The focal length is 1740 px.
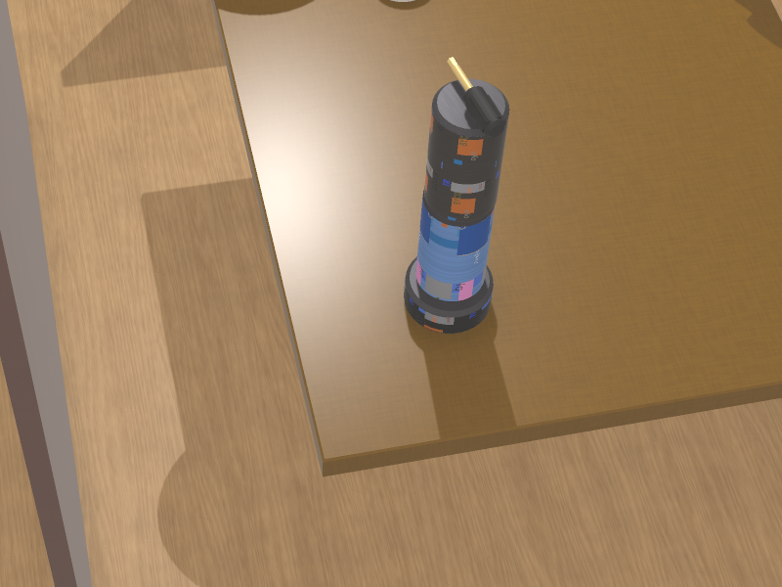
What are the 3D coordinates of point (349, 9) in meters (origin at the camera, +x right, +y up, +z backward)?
(-0.046, 0.315, -1.935)

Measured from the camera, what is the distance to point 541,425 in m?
1.620

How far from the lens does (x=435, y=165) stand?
151.1cm

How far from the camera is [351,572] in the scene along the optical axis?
2.205 m

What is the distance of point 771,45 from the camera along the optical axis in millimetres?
1930

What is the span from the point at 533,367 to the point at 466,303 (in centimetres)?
8.7

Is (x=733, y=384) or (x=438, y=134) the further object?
(x=733, y=384)

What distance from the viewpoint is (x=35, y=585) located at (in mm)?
2176

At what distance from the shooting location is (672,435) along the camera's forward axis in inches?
92.51

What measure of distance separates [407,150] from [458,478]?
0.625 m

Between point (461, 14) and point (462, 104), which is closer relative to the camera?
point (462, 104)

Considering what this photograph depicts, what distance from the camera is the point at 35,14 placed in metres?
2.775

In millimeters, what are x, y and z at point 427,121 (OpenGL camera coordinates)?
(39, 181, -1839)

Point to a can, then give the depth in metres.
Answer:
(452, 255), 1.593 metres

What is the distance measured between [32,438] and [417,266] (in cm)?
41.2

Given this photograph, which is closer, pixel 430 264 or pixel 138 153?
pixel 430 264

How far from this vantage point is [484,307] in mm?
1664

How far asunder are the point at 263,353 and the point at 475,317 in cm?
78.4
